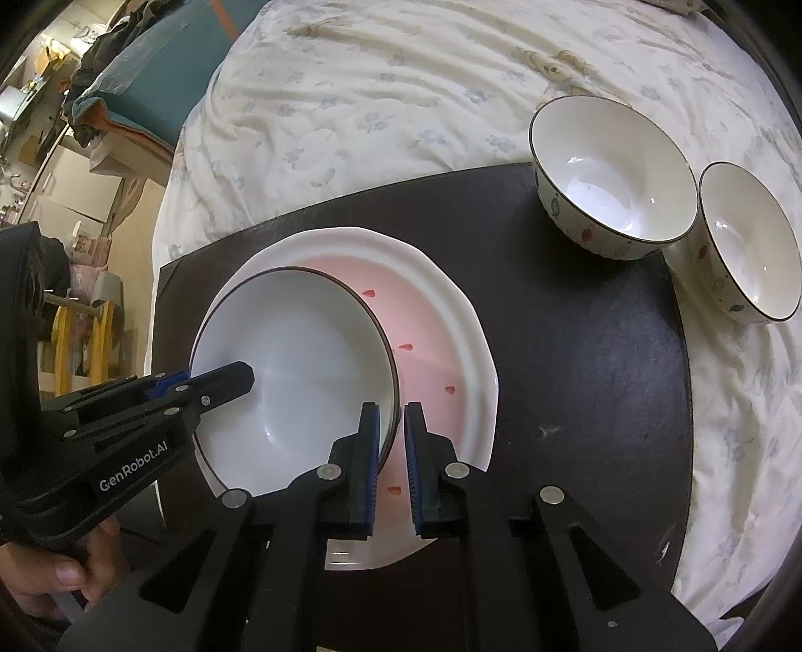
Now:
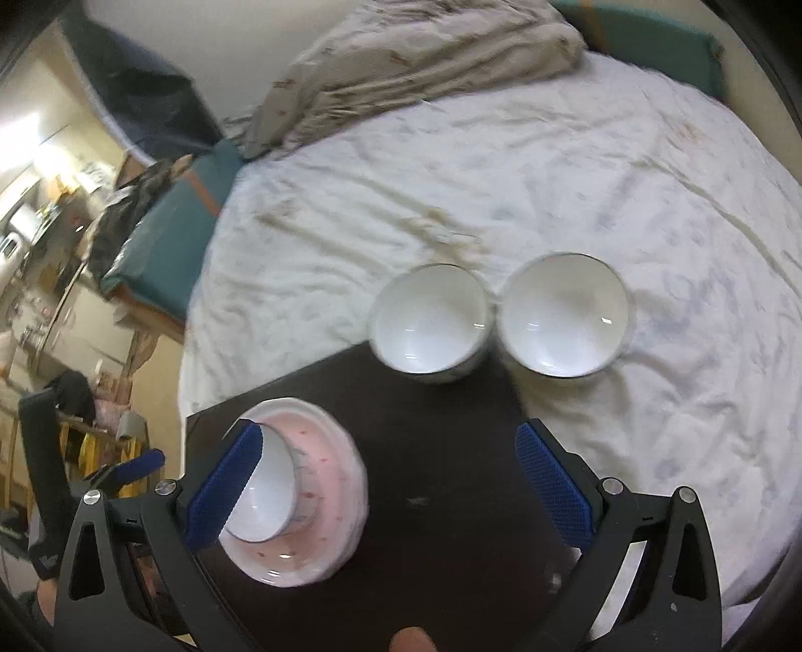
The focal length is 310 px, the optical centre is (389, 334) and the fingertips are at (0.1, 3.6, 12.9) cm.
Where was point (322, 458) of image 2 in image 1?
[406, 342]
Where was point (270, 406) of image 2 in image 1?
[310, 242]
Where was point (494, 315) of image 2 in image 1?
[699, 195]
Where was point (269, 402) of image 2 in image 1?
[308, 236]
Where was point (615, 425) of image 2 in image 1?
[758, 384]
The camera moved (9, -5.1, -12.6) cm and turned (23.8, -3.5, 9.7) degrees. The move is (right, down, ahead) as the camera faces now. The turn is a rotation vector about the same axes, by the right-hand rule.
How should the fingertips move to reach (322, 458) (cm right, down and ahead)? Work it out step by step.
Match in image 1: (406, 342)
Lens distortion: small
Corrected for the turn = (406, 342) rotated by (-23.8, 3.5, -9.7) degrees = (441, 475)
Parallax in x = 441 - 322 = 119 px
Pixels from centre = 441 - 389 = 52 px
Depth = (focal length * move right - pixels from centre * move ahead) / parallax = (310 * 9 - 52 * (-12.6)) / 119 = (2790 - (-655.2)) / 119 = 3445.2 / 119 = 29.0 cm
Right of the camera: about -6.7 cm
Down from the camera: about 12.5 cm
From the fingertips = (right, down, depth) - fingertips = (-6.7, 12.5, 29.0) - (0.1, 3.6, 12.9) = (-6.8, 8.9, 16.1) cm
Between the fingers? no
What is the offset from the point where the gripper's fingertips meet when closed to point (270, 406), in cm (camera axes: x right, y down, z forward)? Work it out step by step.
Match in image 1: (310, 242)
Lens distortion: too large to triangulate
Depth by eye: about 31.0 cm
Right of the camera: about -12.7 cm
Down from the camera: about 7.8 cm
From the fingertips = (right, down, depth) - fingertips = (-12.7, 7.8, 31.0) - (0.1, 3.6, 12.9) = (-12.8, 4.2, 18.1) cm
Between the fingers? no
